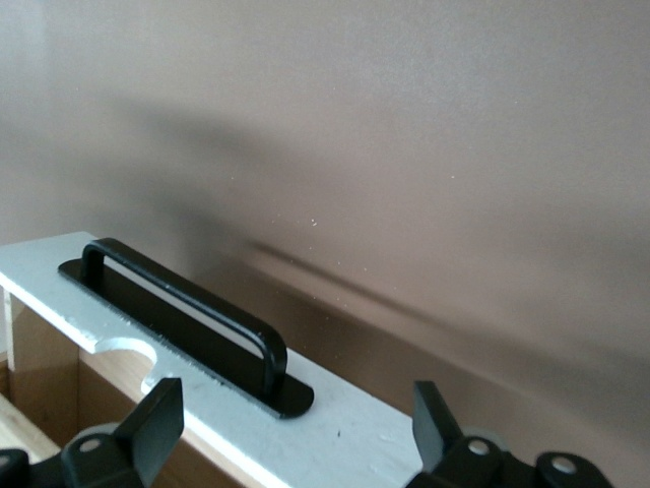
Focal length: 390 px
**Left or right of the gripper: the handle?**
Left

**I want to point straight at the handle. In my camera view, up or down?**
Up

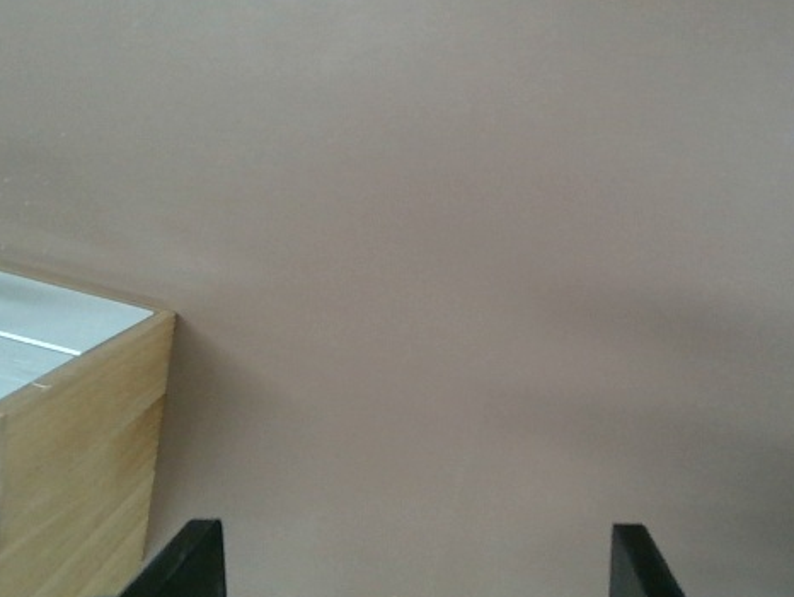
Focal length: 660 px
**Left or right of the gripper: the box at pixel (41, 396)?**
Left

